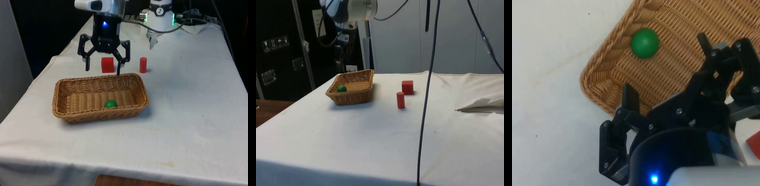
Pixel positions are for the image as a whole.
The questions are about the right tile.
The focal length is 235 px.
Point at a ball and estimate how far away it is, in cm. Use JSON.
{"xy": [644, 43], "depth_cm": 36.0}
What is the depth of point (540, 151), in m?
0.502
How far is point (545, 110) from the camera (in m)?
0.460
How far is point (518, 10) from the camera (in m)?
0.387
